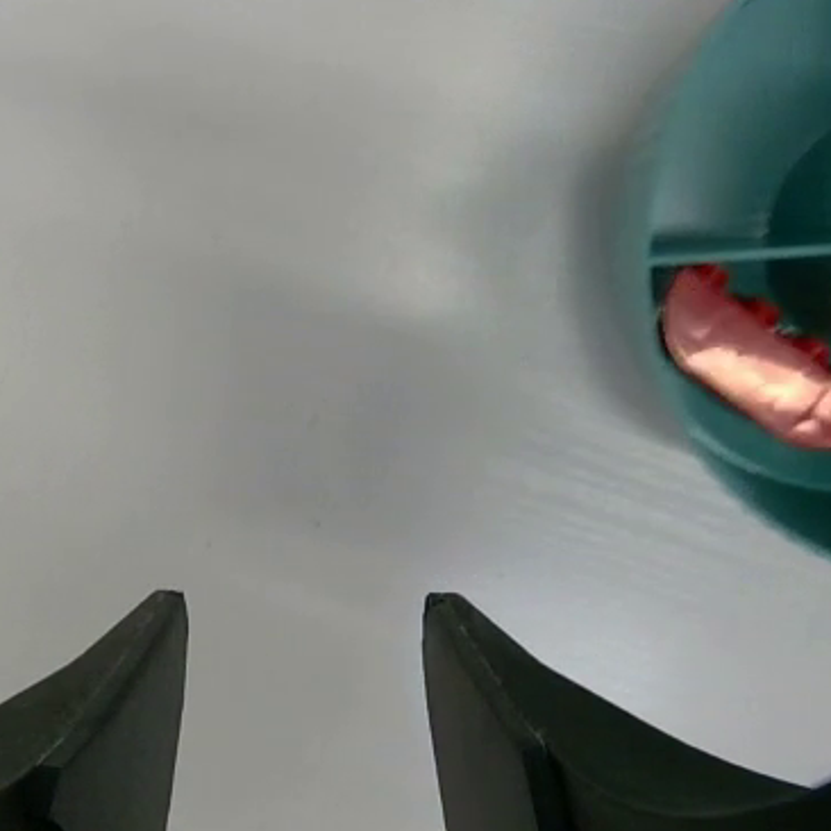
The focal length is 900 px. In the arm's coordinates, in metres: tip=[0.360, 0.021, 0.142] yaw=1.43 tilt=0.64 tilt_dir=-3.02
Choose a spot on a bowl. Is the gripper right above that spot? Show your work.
Bowl: pixel (711, 112)
Spot straight below the gripper: (396, 441)
Error right in the image ≈ 0.084 m
Error up in the image ≈ 0.096 m
Image right, in the arm's axes = (cos(yaw), sin(yaw)) = (cos(1.43), sin(1.43)) = (0.140, 0.990)
Image up, in the arm's axes = (-sin(yaw), cos(yaw)) = (-0.990, 0.140)
Move = error right · image right + error up · image up = 0.084 · (0.140, 0.990) + 0.096 · (-0.990, 0.140) = (-0.083, 0.097) m
New position = tip + move = (0.360, 0.021) + (-0.083, 0.097) = (0.277, 0.118) m
Distance to move = √((-0.083)² + 0.097²) = 0.128 m
Lined up (within 0.02 m)? 0.128 ≥ 0.02, so no
